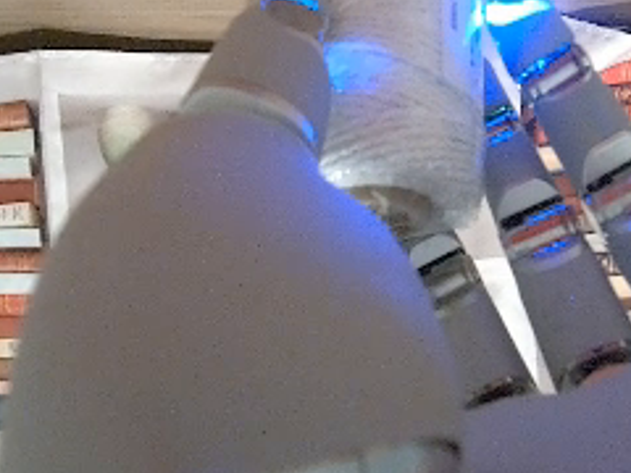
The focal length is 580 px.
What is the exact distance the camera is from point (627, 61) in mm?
466

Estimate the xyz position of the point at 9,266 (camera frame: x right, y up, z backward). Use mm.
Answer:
(-259, -24, -514)

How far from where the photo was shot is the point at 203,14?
0.467 meters

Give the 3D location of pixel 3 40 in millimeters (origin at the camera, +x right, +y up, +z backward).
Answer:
(-261, 151, -514)

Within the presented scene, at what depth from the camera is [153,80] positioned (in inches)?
20.21

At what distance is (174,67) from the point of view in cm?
51.6

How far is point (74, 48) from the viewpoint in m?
0.514

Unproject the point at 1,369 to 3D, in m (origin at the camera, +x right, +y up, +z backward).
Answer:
(-0.269, -0.106, -0.519)

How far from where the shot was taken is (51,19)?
0.480m

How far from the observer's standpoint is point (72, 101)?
1.639 ft

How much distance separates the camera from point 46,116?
494 millimetres

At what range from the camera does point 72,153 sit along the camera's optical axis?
1.654ft
